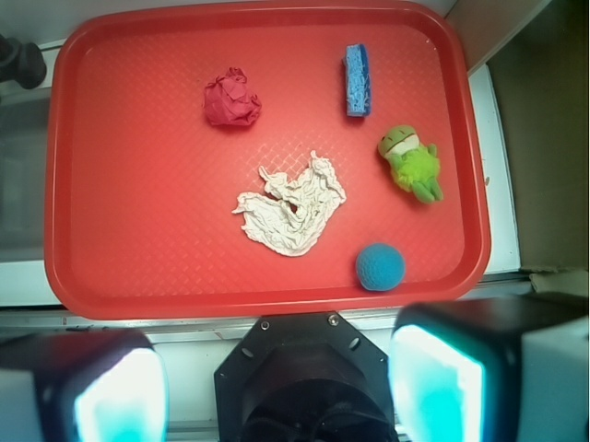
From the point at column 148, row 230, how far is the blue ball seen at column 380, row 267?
A straight line from the point at column 148, row 230 to the blue ball seen at column 380, row 267 would be 212mm long.
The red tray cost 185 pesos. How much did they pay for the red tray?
185 pesos
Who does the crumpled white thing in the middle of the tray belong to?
Can't tell from the photo
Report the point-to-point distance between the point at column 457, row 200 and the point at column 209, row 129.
The straight-line distance between the point at column 457, row 200 and the point at column 209, row 129 is 255mm.
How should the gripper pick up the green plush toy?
Grip it gently around its body, since it looks soft and will squash easily.
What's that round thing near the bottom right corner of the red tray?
A blue ball
